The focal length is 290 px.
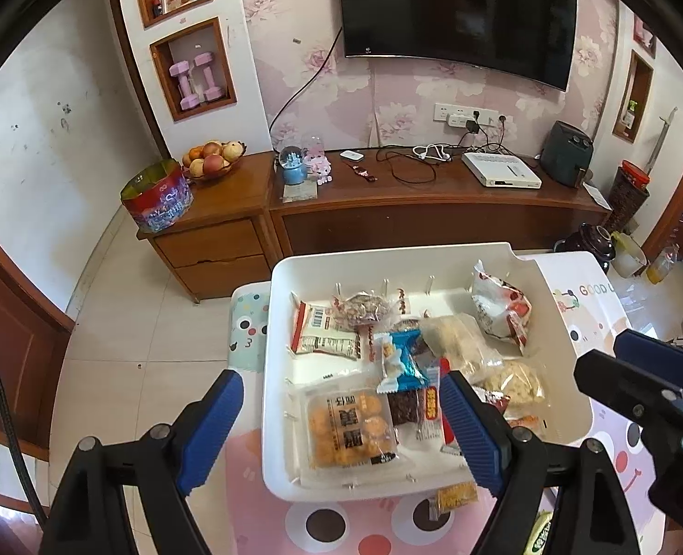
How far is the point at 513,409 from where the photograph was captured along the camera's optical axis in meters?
0.25

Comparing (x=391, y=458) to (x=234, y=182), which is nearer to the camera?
(x=391, y=458)

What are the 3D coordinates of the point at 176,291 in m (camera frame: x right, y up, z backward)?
(-0.828, -0.059, -1.264)

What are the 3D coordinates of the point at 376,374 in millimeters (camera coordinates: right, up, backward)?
(36, -99, -278)

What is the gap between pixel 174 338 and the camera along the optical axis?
110.0 cm

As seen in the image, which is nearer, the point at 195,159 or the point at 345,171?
the point at 195,159

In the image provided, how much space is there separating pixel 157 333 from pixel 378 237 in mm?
1103

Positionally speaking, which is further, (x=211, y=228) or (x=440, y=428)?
(x=211, y=228)

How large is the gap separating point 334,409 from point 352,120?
1.21m

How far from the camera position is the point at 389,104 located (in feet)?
3.50

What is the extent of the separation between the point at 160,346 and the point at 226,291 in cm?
41.7

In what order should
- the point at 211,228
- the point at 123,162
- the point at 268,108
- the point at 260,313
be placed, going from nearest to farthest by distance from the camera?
the point at 260,313
the point at 211,228
the point at 268,108
the point at 123,162

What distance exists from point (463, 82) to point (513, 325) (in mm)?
1204

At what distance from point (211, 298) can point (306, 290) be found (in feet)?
3.32

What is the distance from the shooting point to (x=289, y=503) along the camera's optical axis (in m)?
0.23

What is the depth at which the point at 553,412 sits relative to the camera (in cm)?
22.9

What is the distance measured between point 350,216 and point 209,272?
1.963 feet

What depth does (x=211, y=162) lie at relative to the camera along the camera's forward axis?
87.3cm

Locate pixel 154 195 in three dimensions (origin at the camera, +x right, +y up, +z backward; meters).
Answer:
(-0.574, 0.265, -0.721)

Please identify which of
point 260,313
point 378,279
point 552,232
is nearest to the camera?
point 378,279

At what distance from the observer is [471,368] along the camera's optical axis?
0.24m

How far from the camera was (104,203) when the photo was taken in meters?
1.57

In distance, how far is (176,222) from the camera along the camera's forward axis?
82.9 cm
